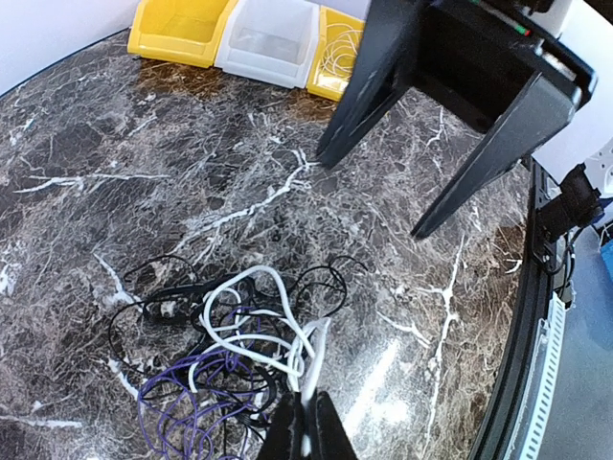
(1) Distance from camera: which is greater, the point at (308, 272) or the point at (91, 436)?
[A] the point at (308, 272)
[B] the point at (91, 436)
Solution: A
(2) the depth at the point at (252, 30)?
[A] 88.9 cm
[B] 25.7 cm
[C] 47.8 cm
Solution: C
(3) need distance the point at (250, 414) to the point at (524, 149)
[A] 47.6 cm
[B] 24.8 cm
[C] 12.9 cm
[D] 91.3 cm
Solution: B
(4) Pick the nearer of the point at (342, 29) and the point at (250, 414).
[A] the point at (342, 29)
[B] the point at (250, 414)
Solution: B
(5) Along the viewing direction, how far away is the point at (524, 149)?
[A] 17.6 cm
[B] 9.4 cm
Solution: B
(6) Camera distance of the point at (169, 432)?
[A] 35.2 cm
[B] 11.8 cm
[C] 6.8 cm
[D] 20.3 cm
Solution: D
